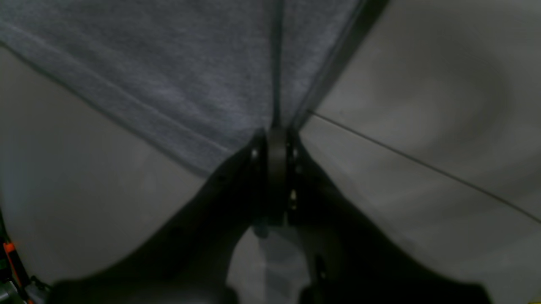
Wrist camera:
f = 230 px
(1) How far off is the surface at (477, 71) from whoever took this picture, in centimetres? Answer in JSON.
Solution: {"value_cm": 8.1}
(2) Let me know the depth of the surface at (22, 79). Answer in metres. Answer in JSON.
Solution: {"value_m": 0.185}
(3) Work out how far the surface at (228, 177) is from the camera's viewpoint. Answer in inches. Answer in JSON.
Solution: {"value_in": 3.2}
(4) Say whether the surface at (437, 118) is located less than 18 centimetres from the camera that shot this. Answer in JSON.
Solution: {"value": true}
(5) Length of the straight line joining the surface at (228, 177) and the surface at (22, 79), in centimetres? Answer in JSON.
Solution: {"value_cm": 22.9}
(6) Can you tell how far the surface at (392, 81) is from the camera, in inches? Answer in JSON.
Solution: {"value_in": 3.6}
